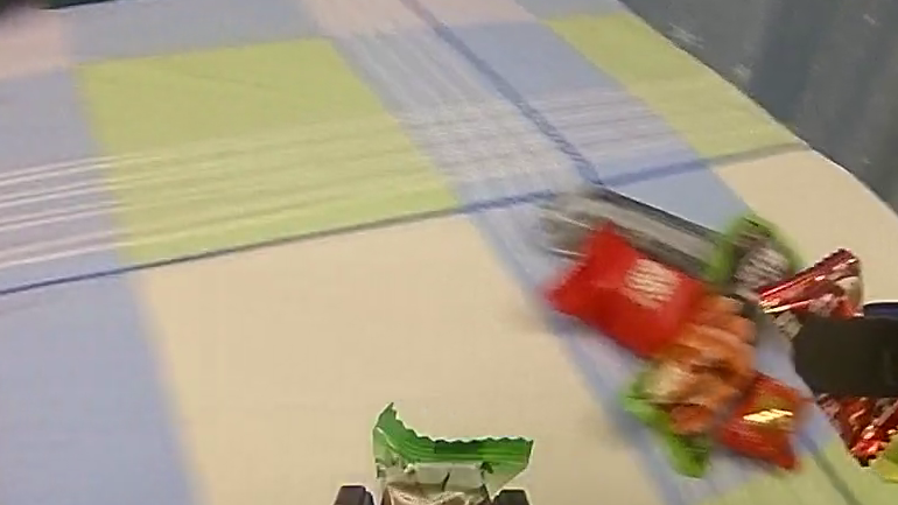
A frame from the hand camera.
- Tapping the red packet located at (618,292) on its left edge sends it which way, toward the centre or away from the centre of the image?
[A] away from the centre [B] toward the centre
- A
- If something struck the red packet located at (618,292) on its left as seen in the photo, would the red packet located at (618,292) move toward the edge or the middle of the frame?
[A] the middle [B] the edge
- B
